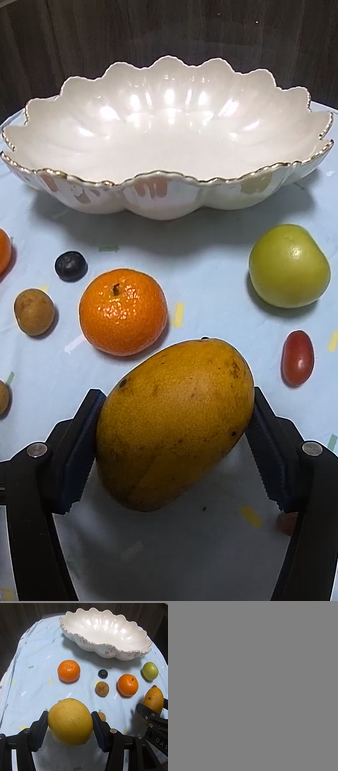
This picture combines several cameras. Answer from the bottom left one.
From where the picture was taken, the large yellow citrus fruit @ <70, 722> is about 85 mm away.
Taking depth into account, point <87, 647> and point <30, 718> are 182 mm apart.
Looking at point <87, 647> and point <73, 721>, the one further back is point <87, 647>.
Along the camera's viewing axis, the light blue cloth @ <34, 680> is 184 mm out.
In this photo, of point <30, 668> and point <64, 664>, the more distant one is point <30, 668>.
The Euclidean distance from the light blue cloth @ <34, 680> to the large yellow citrus fruit @ <70, 722> measures 145 mm.
